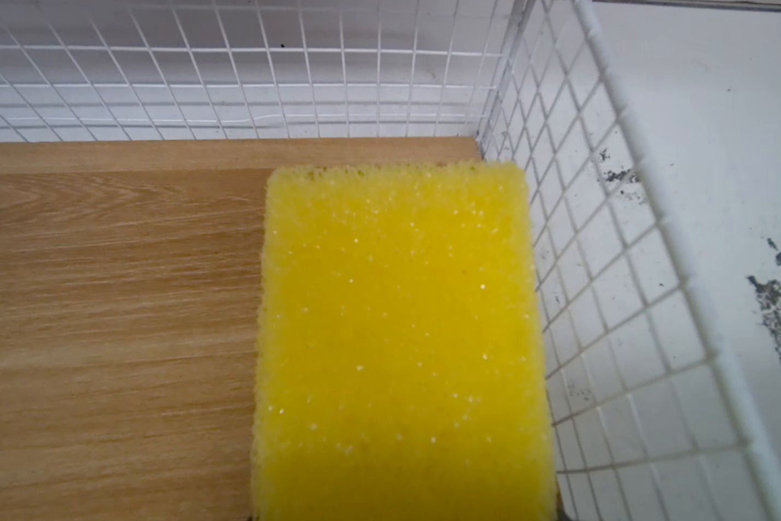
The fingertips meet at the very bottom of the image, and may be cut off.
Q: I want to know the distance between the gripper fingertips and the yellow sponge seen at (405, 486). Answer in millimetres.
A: 23
